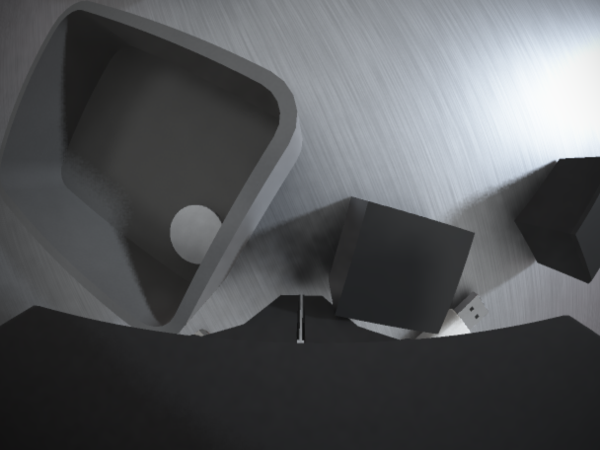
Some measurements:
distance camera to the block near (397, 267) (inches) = 2.9
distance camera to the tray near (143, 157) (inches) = 4.0
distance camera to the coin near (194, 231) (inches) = 4.0
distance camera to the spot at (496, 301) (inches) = 4.2
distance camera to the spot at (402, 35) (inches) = 3.7
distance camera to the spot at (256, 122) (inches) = 3.9
